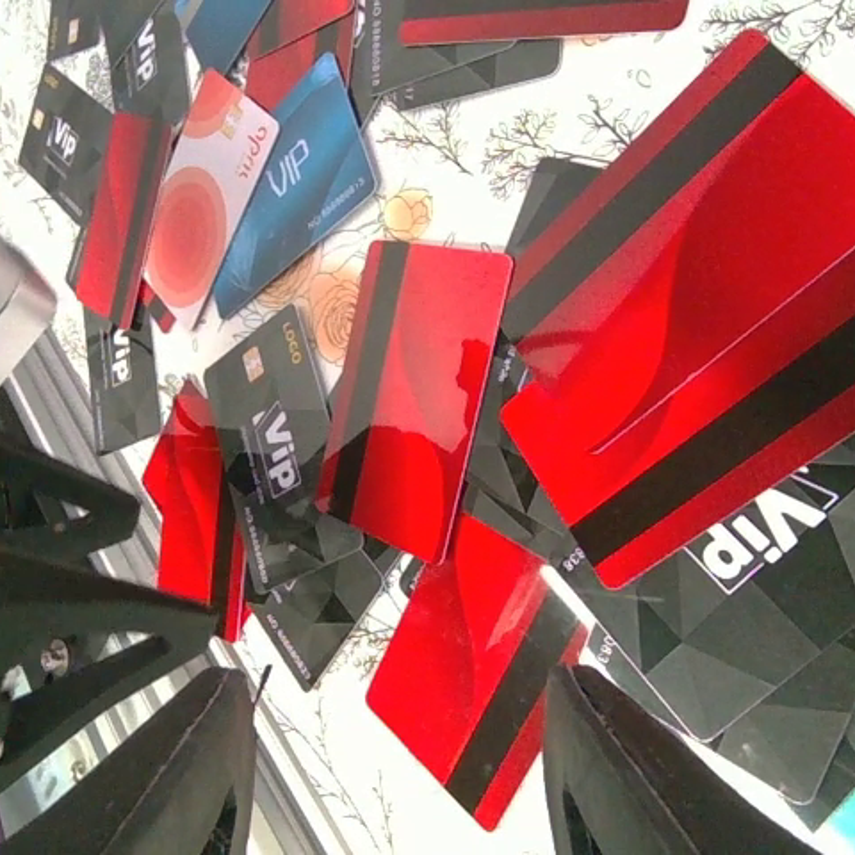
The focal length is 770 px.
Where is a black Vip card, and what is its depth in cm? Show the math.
Location: (266, 396)
Edge pixels: (248, 337), (311, 573)
Span in the image = √((311 - 248)² + (573 - 337)²) = 244 px
True span ≈ 8.6 cm
Distance = focal length · true span / span in the image = 770 · 8.6 / 244 = 27.1 cm
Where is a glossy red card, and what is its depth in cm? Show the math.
Location: (408, 396)
Edge pixels: (377, 536), (442, 246)
Span in the image = √((442 - 377)² + (536 - 246)²) = 297 px
True span ≈ 8.7 cm
Distance = focal length · true span / span in the image = 770 · 8.7 / 297 = 22.6 cm
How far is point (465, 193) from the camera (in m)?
0.213
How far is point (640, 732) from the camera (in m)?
0.072
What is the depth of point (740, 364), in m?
0.162
